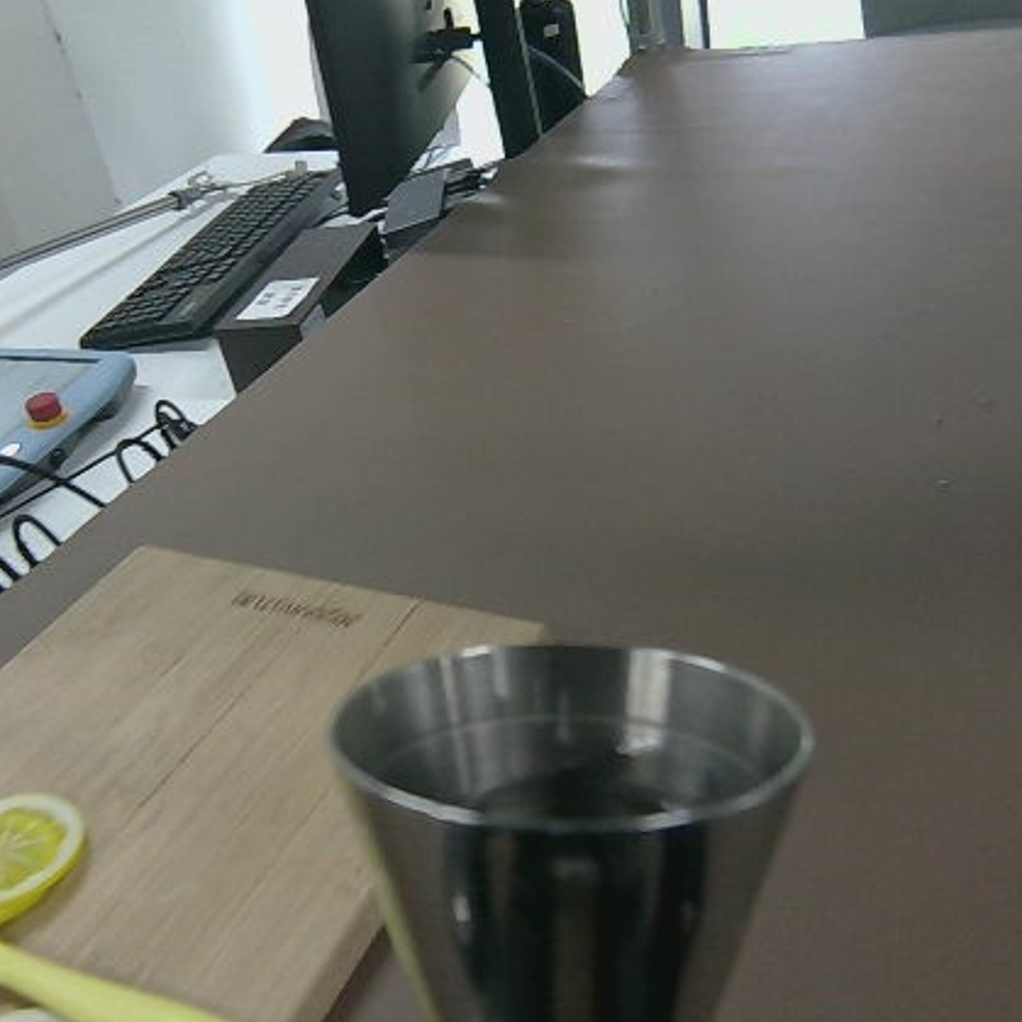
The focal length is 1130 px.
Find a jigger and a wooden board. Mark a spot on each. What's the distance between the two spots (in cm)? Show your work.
Jigger: at (576, 862), depth ≈ 9.3 cm
Wooden board: at (169, 706), depth ≈ 48.4 cm
Difference across the image ≈ 14.7 cm
Depth difference = 48.4 − 9.3 = 39.1 cm
Total distance = √(difference across the image² + depth difference²) = √(14.7² + 39.1²) = 41.8 cm
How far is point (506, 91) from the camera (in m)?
1.111
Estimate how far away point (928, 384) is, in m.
0.619
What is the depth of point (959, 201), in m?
0.819
